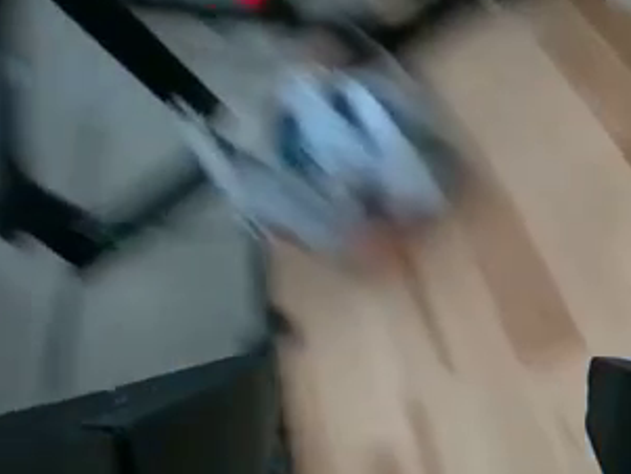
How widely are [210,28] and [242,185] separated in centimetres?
20.7

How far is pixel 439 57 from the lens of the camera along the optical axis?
0.69 metres

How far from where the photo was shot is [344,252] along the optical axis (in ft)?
1.98

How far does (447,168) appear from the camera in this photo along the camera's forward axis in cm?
57.3

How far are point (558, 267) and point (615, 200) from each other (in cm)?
6.3

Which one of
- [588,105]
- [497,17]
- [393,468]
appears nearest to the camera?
[393,468]

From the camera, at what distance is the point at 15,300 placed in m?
3.00

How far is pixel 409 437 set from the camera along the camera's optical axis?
1.539 feet

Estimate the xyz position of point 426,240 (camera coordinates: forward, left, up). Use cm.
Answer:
(56.4, -9.4, -0.3)

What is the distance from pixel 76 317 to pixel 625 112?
2421mm

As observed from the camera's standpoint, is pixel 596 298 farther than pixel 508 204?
No

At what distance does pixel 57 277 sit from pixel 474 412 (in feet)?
8.85

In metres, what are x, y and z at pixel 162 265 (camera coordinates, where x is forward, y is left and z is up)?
(2.467, 0.535, -0.104)

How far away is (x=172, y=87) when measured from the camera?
2.396ft

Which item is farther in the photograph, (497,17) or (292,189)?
(497,17)

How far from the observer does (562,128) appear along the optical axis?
542 millimetres

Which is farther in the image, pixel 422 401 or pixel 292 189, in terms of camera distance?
pixel 292 189

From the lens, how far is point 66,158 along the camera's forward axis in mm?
3504

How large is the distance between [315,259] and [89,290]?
2224 mm

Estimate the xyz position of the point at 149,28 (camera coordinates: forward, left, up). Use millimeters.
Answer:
(690, 159, 203)

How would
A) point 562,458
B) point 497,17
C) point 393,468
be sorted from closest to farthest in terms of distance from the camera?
point 562,458
point 393,468
point 497,17

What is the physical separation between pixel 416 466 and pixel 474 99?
0.34 metres

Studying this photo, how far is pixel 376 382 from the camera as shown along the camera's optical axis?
0.51m
